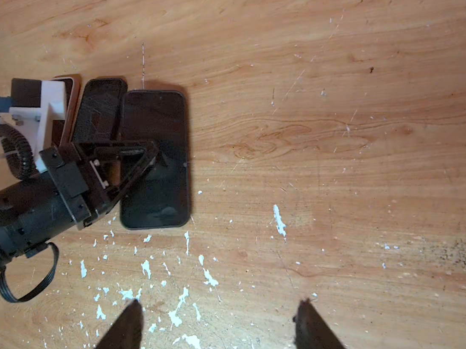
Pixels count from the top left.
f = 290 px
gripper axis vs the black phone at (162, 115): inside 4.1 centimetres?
No
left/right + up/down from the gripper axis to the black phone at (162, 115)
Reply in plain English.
In the gripper frame, pointing the fingers straight at the black phone at (162, 115) calls for a shift of 6.4 centimetres left and 2.8 centimetres down.
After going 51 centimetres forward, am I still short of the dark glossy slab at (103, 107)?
No
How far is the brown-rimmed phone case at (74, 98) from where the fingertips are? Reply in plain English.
Distance from the fingertips to the brown-rimmed phone case at (74, 98): 41.6 centimetres.
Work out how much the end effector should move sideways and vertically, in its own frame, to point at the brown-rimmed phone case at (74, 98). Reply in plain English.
Aligning the claw with the brown-rimmed phone case at (74, 98) in the gripper's frame takes 21.0 centimetres left and 3.3 centimetres down.
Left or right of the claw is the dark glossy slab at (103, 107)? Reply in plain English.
To reach the dark glossy slab at (103, 107), the hand has to go left.
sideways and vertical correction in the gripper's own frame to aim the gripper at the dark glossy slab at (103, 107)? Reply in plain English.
Aligning the claw with the dark glossy slab at (103, 107) in the end effector's frame takes 15.5 centimetres left and 3.5 centimetres down.
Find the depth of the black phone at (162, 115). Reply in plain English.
From the viewpoint of this photo, the black phone at (162, 115) is 34.6 centimetres away.
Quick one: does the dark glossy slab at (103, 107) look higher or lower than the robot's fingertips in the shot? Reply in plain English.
The dark glossy slab at (103, 107) is higher in the shot.
